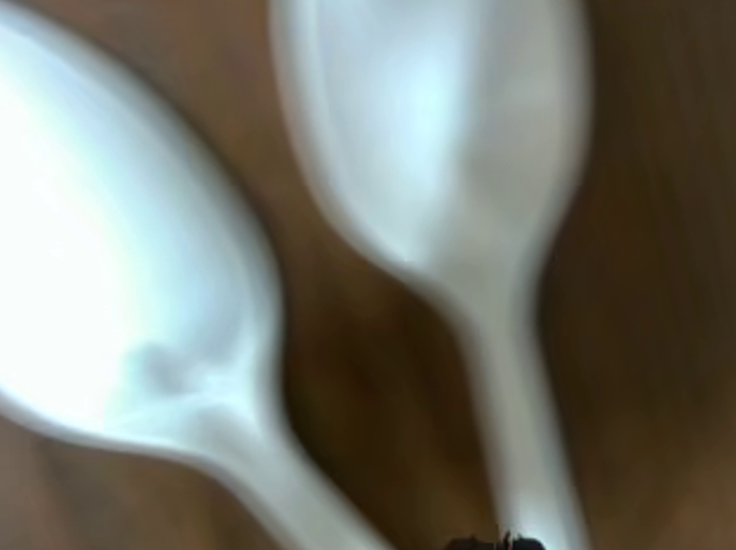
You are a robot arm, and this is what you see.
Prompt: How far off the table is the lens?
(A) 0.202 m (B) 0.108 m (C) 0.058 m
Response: B

